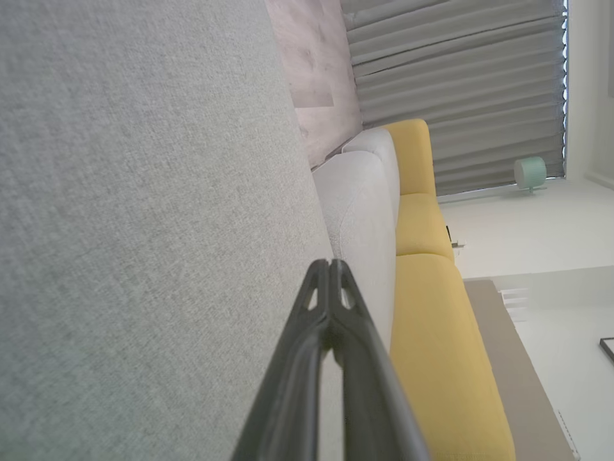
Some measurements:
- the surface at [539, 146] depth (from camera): 3.07 m
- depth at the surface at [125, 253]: 0.13 m
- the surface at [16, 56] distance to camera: 0.11 m
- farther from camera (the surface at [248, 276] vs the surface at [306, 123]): the surface at [306, 123]
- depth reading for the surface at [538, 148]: 3.08 m
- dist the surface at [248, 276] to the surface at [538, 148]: 3.87 m
